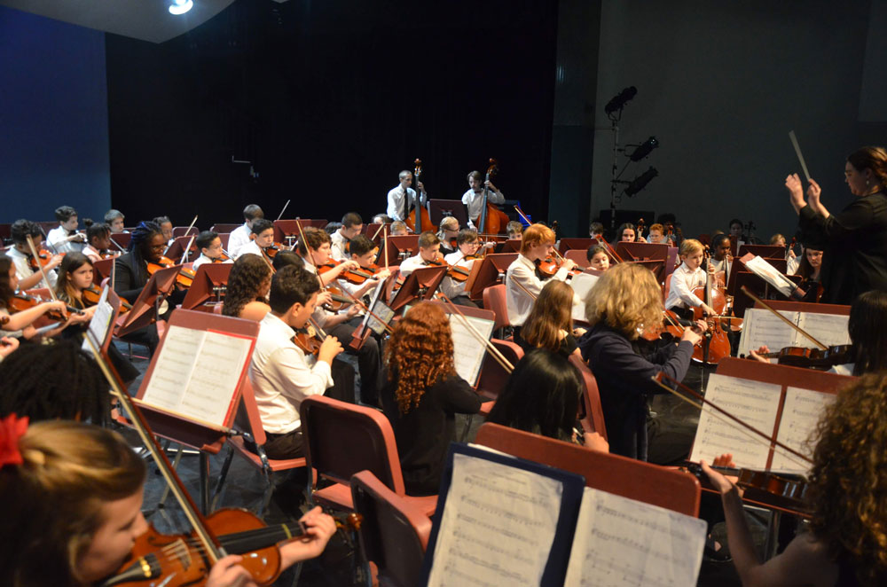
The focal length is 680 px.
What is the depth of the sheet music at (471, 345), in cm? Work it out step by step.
Opposite edges: (486, 319), (472, 386)
Physical size ≈ 34.2 cm
Size in the image = √((486 - 472)² + (386 - 319)²) = 68 px
Distance = focal length · physical size / size in the image = 680 · 34.2 / 68 = 342.0 cm
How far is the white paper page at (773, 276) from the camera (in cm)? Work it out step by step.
Opposite edges: (743, 259), (791, 295)
Physical size ≈ 32.5 cm
Size in the image = √((791 - 743)² + (295 - 259)²) = 60 px
Distance = focal length · physical size / size in the image = 680 · 32.5 / 60 = 368.3 cm
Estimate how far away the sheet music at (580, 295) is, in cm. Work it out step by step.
Opposite edges: (586, 272), (573, 319)
Physical size ≈ 33.0 cm
Size in the image = √((586 - 573)² + (319 - 272)²) = 49 px
Distance = focal length · physical size / size in the image = 680 · 33.0 / 49 = 458.0 cm
